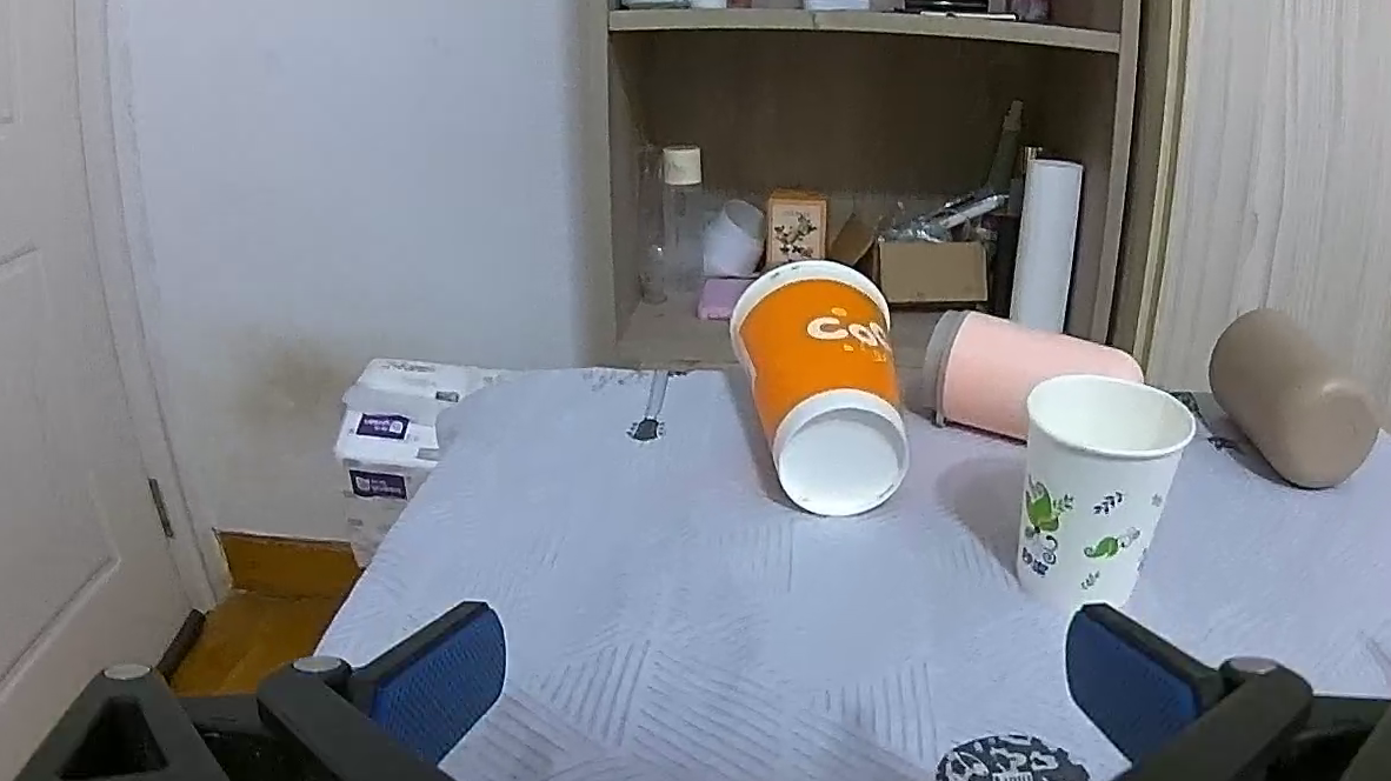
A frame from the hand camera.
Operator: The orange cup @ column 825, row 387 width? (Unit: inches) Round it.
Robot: 3in
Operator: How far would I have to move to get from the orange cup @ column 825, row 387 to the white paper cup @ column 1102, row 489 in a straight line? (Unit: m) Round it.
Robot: 0.14m
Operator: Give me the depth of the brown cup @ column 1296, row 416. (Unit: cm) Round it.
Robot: 43cm
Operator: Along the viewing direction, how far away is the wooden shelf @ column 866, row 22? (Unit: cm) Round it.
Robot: 74cm
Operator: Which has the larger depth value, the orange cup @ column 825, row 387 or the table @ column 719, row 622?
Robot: the orange cup
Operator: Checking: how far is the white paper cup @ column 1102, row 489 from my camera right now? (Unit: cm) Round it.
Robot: 32cm
